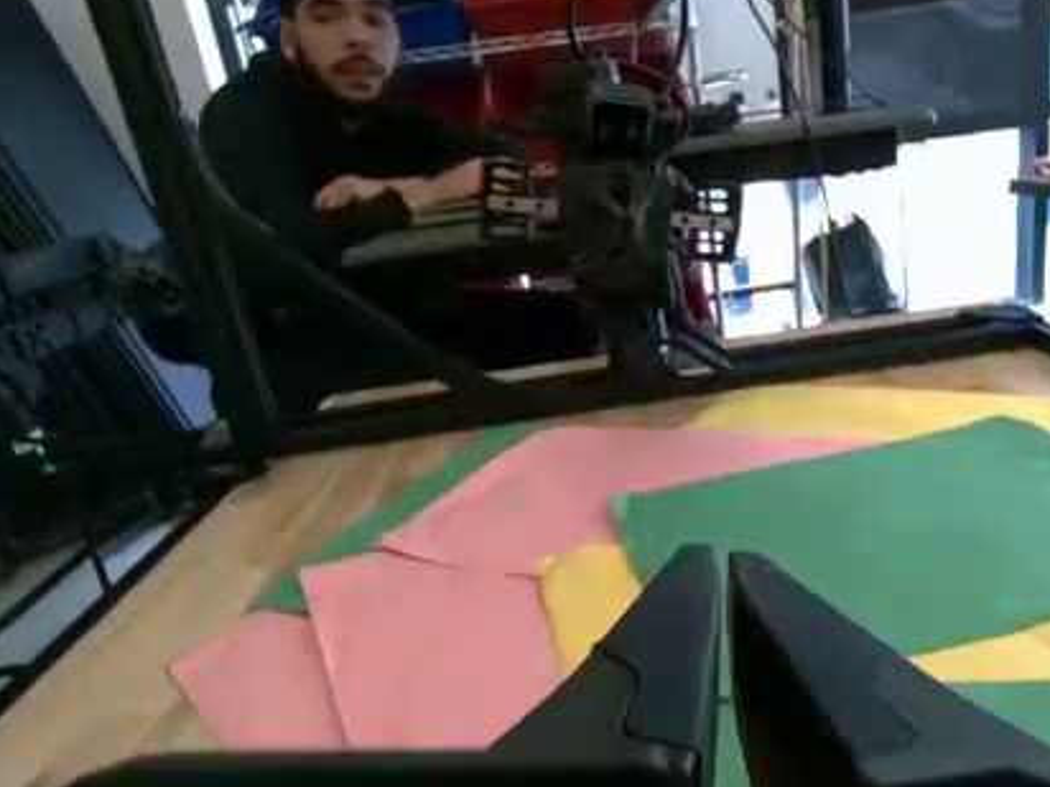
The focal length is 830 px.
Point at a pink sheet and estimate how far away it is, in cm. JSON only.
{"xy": [434, 632], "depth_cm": 43.8}
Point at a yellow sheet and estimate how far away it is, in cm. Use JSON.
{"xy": [883, 413], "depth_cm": 66.2}
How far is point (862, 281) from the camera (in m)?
3.448
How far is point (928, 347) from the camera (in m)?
0.769
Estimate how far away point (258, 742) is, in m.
0.374
